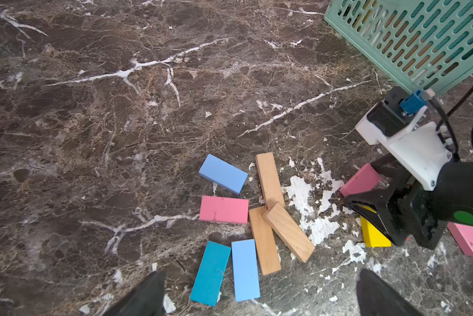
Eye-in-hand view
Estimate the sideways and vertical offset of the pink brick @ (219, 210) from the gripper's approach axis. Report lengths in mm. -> Left: 55 millimetres / down: 76 millimetres
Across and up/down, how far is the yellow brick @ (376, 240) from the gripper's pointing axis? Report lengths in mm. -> Right: 155 millimetres / down: 120 millimetres
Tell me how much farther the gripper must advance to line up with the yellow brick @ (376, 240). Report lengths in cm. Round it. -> 14 centimetres
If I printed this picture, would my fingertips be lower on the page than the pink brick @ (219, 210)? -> Yes
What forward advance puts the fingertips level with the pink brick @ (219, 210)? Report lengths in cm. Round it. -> 14 centimetres
